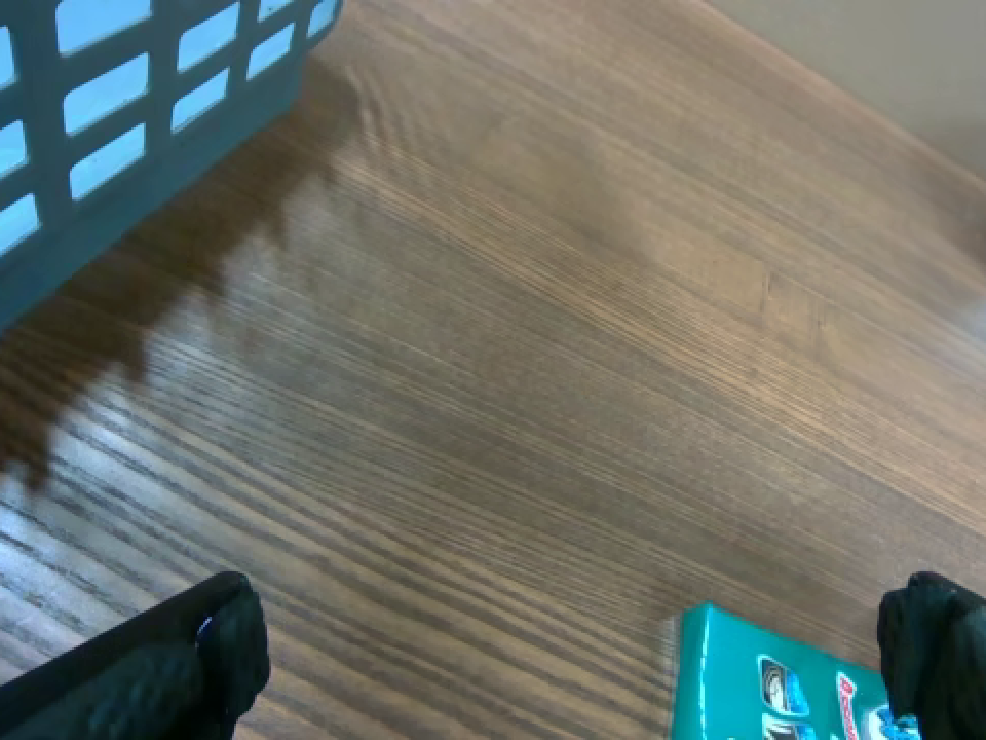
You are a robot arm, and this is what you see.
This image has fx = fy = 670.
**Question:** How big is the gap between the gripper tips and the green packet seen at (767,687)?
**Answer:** 14.0 cm

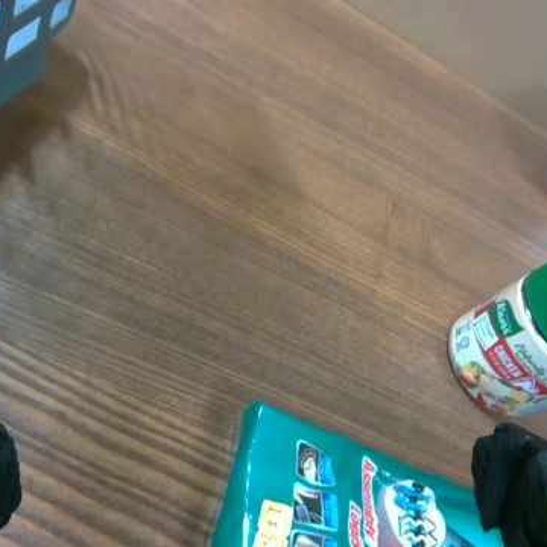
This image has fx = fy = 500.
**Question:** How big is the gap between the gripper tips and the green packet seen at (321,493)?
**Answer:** 11.6 cm

